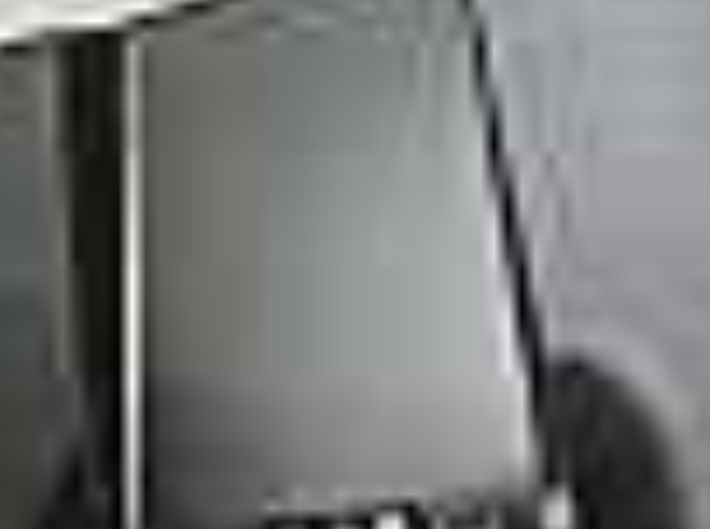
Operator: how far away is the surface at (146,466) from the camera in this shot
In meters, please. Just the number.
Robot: 0.533
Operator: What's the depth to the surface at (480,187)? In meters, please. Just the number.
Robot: 0.492
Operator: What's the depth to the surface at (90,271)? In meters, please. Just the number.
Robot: 0.542
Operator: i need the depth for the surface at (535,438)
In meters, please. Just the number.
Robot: 0.452
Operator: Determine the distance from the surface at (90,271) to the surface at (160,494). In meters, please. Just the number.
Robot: 0.098
